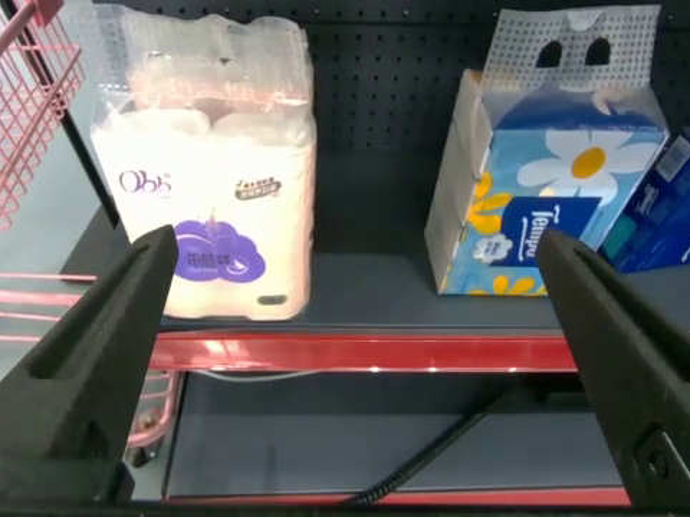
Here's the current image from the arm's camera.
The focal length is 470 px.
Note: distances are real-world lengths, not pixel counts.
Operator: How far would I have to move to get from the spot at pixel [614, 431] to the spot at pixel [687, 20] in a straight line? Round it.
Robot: Close to 61 cm.
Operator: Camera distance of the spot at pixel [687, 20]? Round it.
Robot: The depth is 53 cm.
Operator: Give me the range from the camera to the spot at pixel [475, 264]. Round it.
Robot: The spot at pixel [475, 264] sits about 45 cm away.
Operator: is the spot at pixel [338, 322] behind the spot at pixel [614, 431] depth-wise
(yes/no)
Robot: Yes.
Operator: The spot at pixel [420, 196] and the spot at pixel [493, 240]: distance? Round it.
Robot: About 18 cm apart.
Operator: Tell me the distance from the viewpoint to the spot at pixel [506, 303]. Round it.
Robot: 49 cm or so.
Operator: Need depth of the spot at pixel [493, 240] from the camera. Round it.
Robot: I'd estimate 43 cm.
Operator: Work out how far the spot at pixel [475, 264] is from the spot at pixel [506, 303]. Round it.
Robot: Roughly 7 cm.
